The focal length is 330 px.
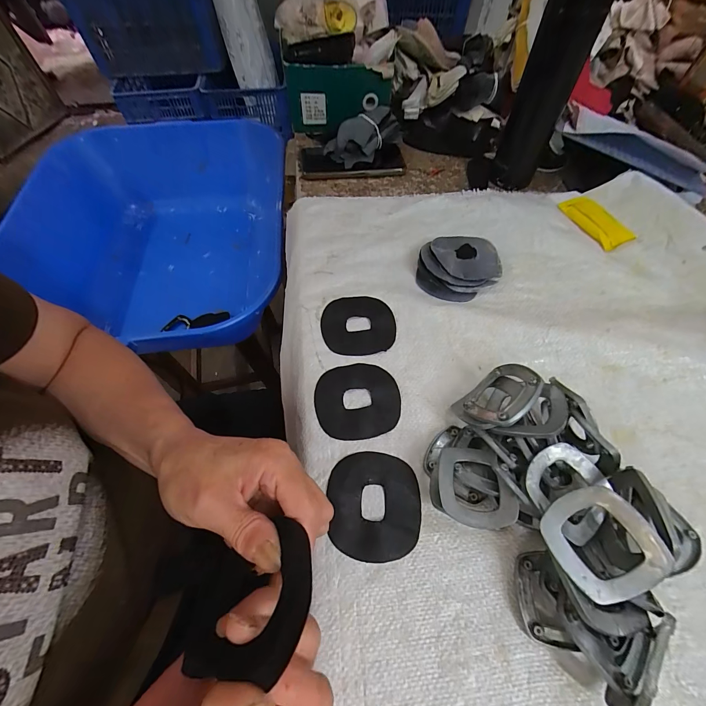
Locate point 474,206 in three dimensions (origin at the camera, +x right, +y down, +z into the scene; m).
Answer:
(0.179, -0.216, 0.484)

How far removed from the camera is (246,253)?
0.79 metres

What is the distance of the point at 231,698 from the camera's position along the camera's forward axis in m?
0.13

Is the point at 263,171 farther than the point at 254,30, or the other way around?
the point at 254,30

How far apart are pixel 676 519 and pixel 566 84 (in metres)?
0.51

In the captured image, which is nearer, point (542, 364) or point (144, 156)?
point (542, 364)

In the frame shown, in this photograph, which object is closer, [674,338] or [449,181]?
[674,338]

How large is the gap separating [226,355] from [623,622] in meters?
1.09

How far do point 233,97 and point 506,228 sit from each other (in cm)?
168.8

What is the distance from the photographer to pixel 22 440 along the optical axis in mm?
186

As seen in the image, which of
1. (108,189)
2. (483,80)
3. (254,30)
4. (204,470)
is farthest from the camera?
(254,30)

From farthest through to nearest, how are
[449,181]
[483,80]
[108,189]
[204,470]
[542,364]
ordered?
[108,189]
[483,80]
[449,181]
[542,364]
[204,470]

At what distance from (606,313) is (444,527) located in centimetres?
31.1

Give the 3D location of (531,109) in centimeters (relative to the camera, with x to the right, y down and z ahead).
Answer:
(25.2, -34.3, 46.2)

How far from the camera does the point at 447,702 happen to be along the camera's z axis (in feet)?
0.70

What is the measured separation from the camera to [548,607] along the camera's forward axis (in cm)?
23.9

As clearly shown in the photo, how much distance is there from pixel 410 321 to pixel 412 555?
8.89 inches

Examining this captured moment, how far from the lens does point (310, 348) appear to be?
0.35 meters

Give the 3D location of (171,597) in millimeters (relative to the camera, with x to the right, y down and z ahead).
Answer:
(-164, 221, 296)

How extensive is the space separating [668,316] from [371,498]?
0.39m

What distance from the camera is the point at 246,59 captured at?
1481 millimetres

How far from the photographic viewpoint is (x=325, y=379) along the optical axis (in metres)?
0.33

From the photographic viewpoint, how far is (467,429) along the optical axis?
29.7 centimetres
